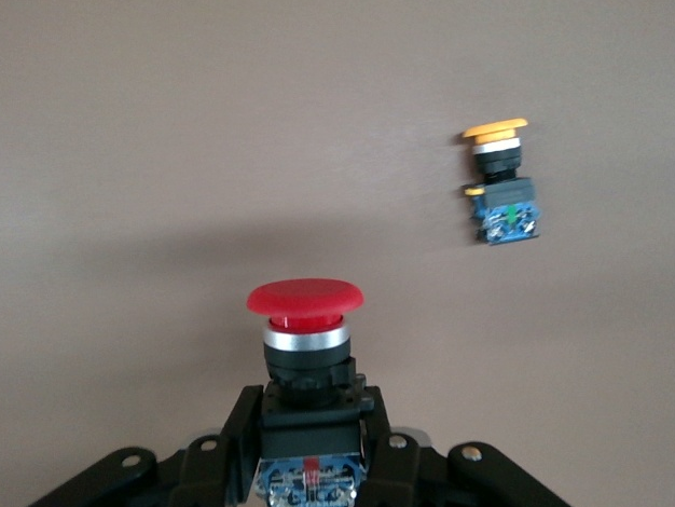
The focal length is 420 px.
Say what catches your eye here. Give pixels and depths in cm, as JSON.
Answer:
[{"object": "orange-yellow cap", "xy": [495, 132], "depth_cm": 26.0}]

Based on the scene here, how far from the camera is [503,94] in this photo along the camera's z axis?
0.28 meters

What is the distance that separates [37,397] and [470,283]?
33.0 cm

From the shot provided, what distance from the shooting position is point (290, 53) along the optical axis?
27.8cm

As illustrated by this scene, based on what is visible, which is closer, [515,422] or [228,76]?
[228,76]

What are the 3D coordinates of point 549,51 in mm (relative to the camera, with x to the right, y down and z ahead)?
(144, -137, 281)

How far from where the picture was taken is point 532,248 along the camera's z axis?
11.75 inches

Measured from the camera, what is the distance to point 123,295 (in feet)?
0.98

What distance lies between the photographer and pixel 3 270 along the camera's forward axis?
29.4 cm

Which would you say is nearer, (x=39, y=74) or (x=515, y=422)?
(x=39, y=74)

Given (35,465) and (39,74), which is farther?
(35,465)

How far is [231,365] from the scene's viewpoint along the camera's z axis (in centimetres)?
30.6

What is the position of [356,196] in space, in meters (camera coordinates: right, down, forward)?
(0.013, -0.039, 0.291)

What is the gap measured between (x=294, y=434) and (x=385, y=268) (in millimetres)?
182

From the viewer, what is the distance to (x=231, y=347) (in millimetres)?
304

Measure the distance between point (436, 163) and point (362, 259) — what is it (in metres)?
0.08

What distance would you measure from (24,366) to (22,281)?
2.51 inches

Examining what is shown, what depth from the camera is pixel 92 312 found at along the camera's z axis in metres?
0.30
